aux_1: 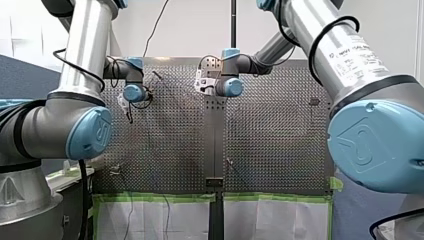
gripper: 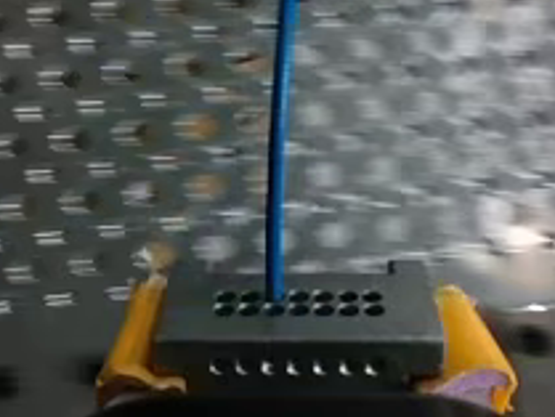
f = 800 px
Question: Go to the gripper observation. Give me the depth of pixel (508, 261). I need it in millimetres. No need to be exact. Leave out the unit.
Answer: 262

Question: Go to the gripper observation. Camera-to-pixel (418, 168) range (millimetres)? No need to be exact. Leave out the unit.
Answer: 261

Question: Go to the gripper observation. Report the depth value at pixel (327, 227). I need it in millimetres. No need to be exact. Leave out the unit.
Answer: 260

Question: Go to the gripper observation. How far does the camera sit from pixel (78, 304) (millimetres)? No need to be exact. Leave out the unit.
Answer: 257

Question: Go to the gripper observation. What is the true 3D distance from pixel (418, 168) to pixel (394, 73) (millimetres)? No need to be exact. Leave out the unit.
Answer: 32

